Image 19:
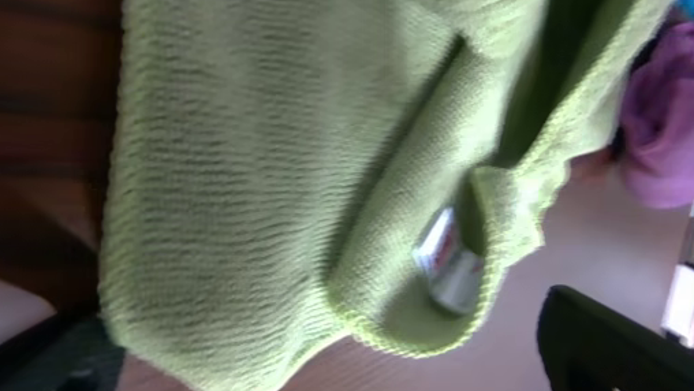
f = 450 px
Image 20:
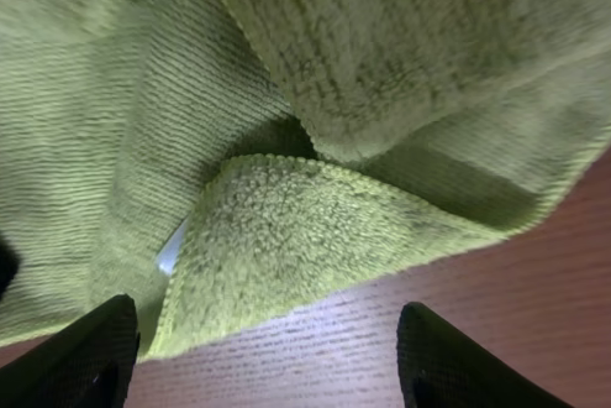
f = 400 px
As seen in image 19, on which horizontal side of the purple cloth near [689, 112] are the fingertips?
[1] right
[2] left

[2]

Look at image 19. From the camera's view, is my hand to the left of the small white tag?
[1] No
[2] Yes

[2]

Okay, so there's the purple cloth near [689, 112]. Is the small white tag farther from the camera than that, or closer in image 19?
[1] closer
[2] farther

[1]

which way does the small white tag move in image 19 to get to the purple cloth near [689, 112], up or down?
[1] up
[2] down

[1]

